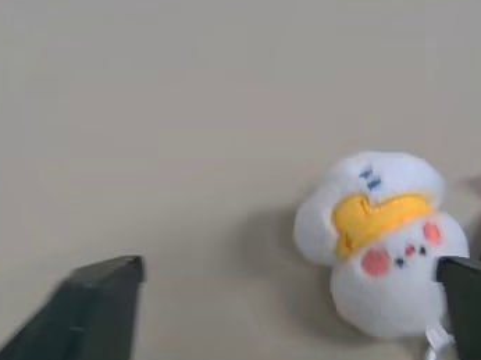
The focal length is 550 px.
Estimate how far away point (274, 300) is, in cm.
20.8
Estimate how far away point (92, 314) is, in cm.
7.4
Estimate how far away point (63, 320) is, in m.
0.073
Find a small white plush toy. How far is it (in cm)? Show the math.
Location: (380, 241)
Endpoints: (346, 322), (433, 168)
Apparent size = sqrt((433 - 346)**2 + (322 - 168)**2) = 177 px
Real size ~ 6.5 cm
Depth = focal length * real size / apparent size = 550 * 6.5 / 177 = 20.2 cm
